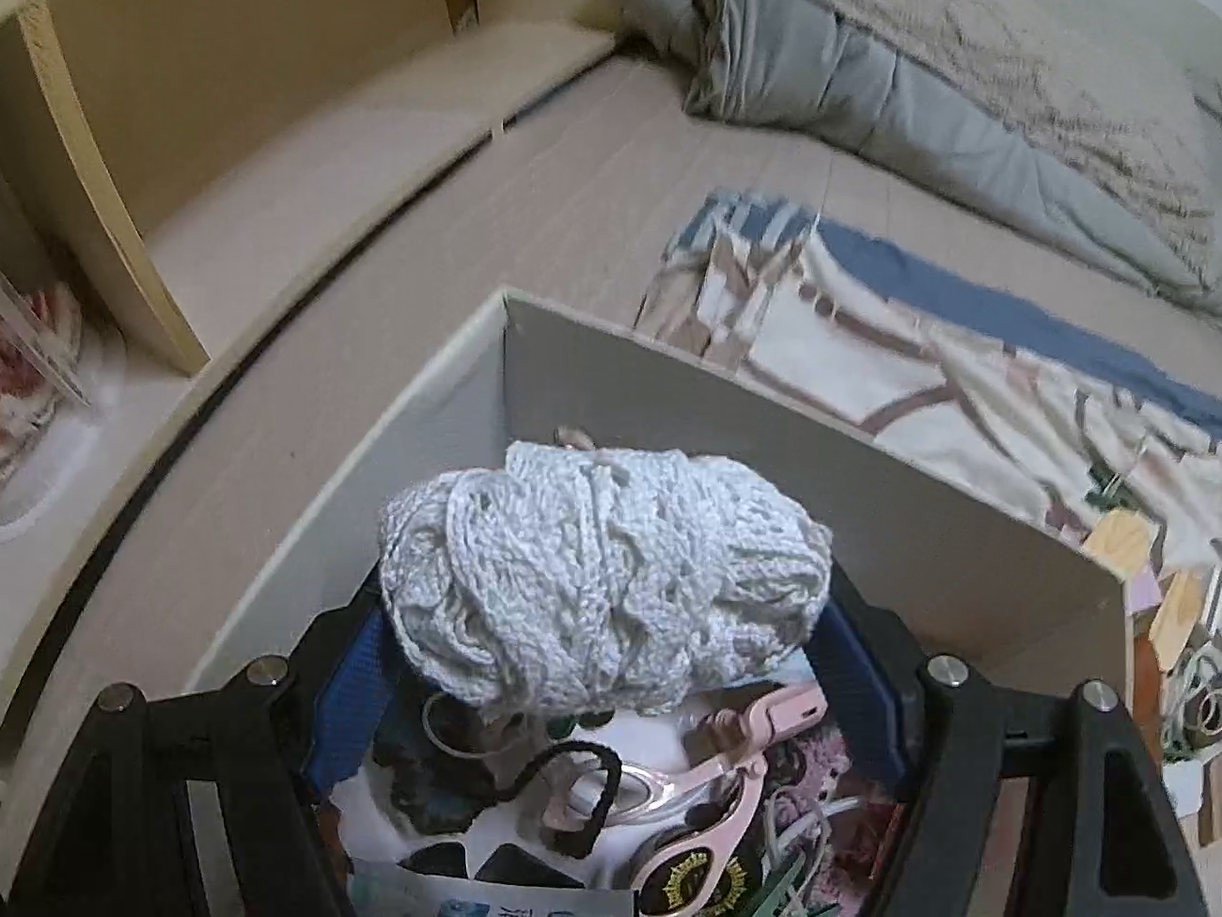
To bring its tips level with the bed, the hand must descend 137 millimetres.
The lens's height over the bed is 261 millimetres.
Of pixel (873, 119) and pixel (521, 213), pixel (521, 213) is lower.
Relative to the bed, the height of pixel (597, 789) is 56 millimetres.
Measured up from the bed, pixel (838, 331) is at 27 millimetres.
